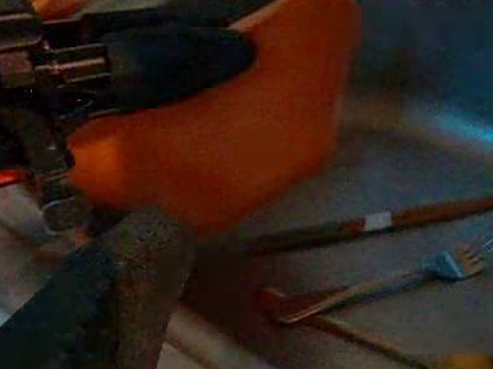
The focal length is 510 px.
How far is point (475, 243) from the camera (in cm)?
39.8
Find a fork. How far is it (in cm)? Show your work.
Pixel: (464, 263)
Edge pixels: (266, 309), (483, 260)
Size in pixels = √((483 − 266)² + (309 − 260)²) = 222 px
Physical size ≈ 16.6 cm
Distance = focal length × physical size / size in pixels = 510 × 16.6 / 222 = 38.1 cm
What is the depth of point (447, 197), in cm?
42.8
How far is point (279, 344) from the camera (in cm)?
35.2
